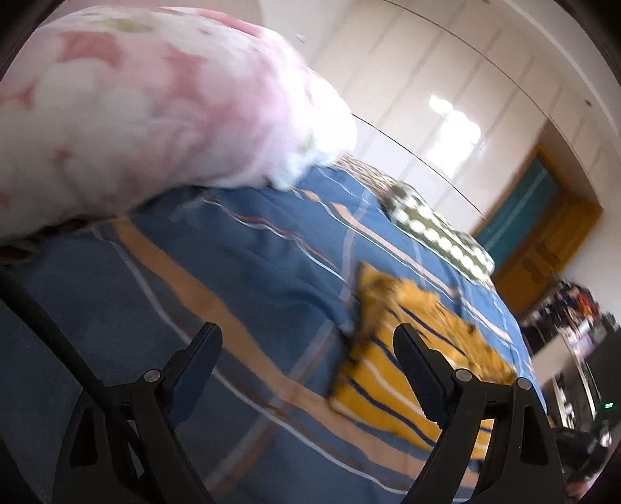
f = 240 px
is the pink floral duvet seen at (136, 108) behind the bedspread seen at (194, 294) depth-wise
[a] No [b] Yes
a
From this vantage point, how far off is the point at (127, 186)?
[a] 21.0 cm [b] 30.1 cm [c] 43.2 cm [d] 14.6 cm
d
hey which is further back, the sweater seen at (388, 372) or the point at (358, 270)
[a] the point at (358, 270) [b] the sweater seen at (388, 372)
a
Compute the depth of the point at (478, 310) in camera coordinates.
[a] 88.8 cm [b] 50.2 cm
b
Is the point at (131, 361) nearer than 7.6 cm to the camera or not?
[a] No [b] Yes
a
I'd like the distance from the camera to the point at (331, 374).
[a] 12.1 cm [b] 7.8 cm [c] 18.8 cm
c
